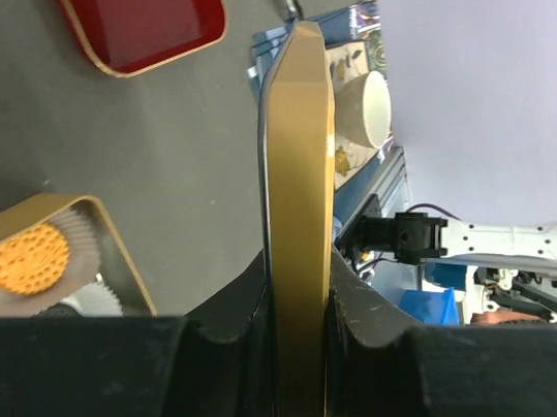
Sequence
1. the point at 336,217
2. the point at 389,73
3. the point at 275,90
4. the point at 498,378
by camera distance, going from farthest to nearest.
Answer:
1. the point at 389,73
2. the point at 336,217
3. the point at 275,90
4. the point at 498,378

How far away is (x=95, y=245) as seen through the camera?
28.8 centimetres

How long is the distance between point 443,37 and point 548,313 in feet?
3.814

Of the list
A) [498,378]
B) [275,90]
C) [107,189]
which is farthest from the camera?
[107,189]

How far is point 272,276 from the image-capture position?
0.278ft

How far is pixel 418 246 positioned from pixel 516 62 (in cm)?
42.7

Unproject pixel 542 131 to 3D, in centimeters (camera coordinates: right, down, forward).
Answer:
(53.5, -15.6, 78.5)

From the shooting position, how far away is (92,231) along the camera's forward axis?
283mm

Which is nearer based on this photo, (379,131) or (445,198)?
(379,131)

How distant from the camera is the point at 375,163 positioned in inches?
30.98

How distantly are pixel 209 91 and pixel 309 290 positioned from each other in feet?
1.197

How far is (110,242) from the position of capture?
0.921ft

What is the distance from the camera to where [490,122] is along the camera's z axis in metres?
0.828

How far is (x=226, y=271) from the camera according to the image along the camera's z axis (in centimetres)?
45.0

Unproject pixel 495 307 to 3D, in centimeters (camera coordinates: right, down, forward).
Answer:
(83.6, 38.0, 151.9)

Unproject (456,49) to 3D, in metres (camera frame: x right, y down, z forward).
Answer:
(0.360, -0.323, 0.787)

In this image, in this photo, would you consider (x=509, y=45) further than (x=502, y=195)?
No

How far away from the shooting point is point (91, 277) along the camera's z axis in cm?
29.3

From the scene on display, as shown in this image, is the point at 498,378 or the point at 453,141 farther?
the point at 453,141

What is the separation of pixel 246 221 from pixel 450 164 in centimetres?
63.9

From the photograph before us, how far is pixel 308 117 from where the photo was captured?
70 millimetres

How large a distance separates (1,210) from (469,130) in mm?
860

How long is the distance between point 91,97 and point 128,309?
0.536 ft
